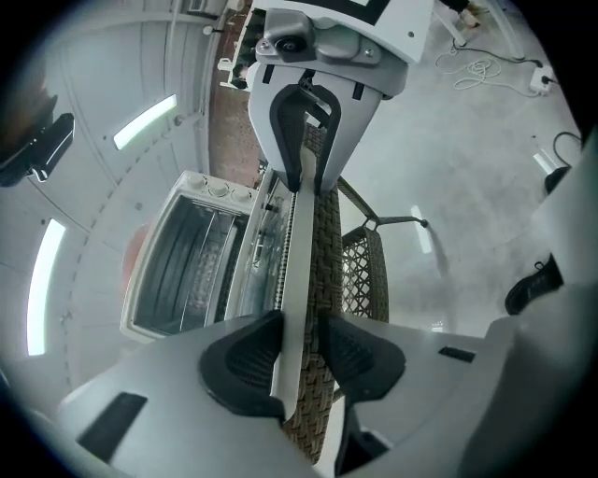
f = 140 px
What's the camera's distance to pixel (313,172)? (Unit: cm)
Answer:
15.8 cm.
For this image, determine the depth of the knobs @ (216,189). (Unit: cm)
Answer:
32.1 cm.
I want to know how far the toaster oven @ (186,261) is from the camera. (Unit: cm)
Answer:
40.4 cm.
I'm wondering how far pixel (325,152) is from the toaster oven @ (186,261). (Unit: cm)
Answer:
52.2 cm.
